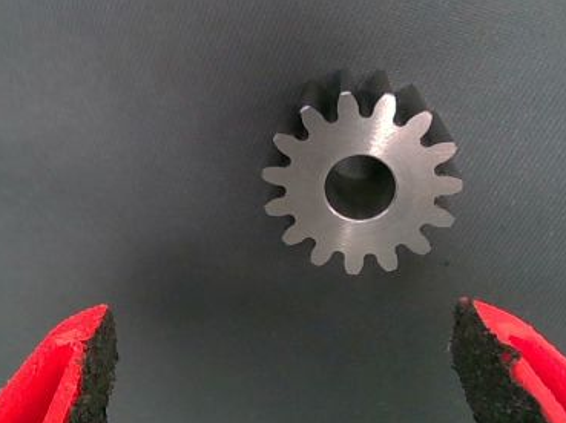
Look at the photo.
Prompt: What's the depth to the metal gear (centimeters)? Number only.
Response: 12.1

